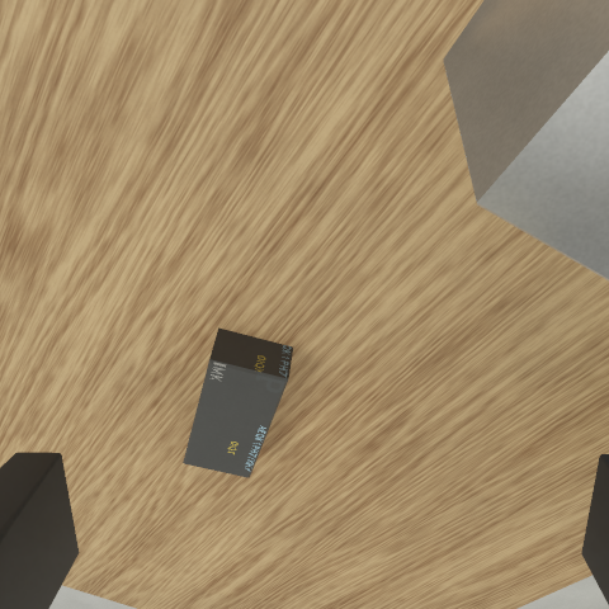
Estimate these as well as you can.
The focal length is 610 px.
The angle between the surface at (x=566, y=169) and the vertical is 90°.
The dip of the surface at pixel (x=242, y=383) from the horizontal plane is 0°.
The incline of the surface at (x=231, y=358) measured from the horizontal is 89°.
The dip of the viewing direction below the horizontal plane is 49°.
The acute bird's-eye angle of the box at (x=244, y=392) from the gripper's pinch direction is 73°.
